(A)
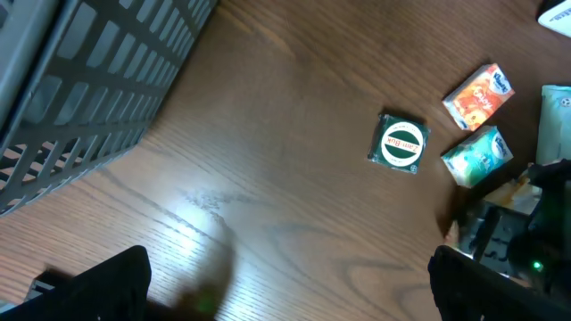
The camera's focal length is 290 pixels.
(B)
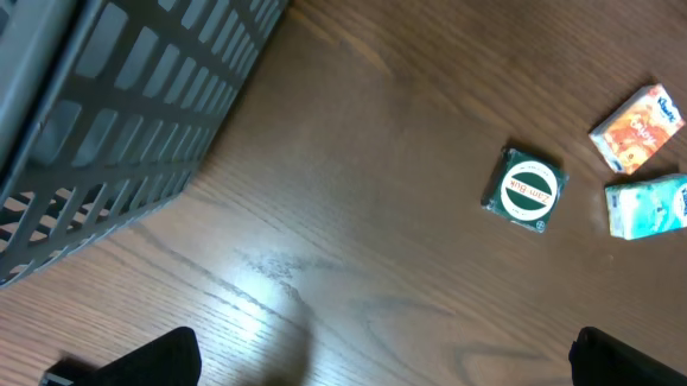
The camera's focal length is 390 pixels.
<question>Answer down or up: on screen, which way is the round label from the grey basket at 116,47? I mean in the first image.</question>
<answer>Down.</answer>
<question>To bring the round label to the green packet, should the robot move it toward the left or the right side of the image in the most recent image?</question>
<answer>Right.</answer>
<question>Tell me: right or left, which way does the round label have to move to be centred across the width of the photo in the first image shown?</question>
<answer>Left.</answer>
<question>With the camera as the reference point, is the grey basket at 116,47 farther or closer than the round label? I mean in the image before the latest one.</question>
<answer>Closer.</answer>
